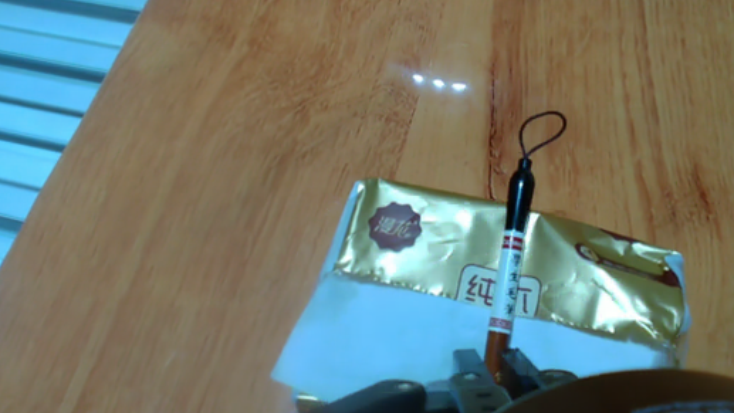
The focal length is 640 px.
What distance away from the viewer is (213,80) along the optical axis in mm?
340

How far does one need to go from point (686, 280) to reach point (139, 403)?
0.233 metres

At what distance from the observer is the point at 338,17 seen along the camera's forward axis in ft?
1.155

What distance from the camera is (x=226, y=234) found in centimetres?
29.7

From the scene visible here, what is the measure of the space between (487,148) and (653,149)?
0.250 ft

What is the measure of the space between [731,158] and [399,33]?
0.568 ft

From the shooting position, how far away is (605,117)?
0.308 metres

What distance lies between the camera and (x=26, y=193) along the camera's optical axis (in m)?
0.320

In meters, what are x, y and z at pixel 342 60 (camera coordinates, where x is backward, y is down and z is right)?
(-0.338, -0.077, -0.013)

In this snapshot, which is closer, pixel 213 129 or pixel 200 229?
pixel 200 229

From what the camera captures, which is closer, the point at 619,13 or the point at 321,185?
the point at 321,185

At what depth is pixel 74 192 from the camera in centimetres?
31.6

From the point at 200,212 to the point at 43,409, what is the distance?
10.4 centimetres

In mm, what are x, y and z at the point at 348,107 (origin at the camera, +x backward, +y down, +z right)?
(-324, -50, -9)

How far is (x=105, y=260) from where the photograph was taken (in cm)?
29.7

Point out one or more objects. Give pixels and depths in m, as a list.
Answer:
- yellowish box [489,280]: 0.222 m

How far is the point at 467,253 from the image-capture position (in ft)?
0.739

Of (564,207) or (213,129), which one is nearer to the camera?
(564,207)
